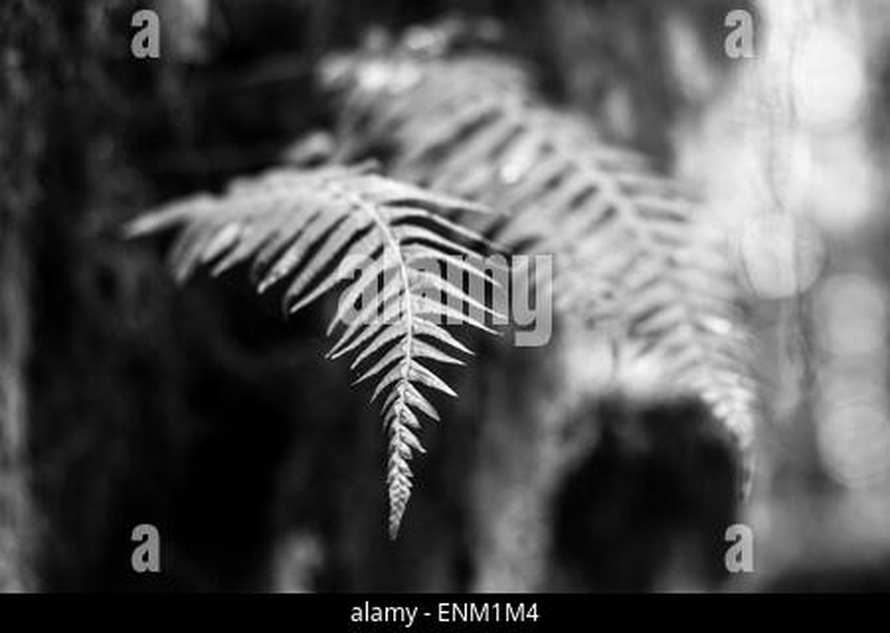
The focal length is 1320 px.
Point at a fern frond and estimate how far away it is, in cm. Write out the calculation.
Pixel: (560, 206)
Edge pixels: (358, 56), (754, 408)
Span in pixels = sqrt((754 - 358)^2 + (408 - 56)^2) = 530 px
Real span: about 28.0 cm
Depth = focal length * real span / span in pixels = 1320 * 28.0 / 530 = 69.7 cm
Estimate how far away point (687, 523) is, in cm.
83.9
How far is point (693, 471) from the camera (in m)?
0.833
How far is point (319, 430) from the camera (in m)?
0.837
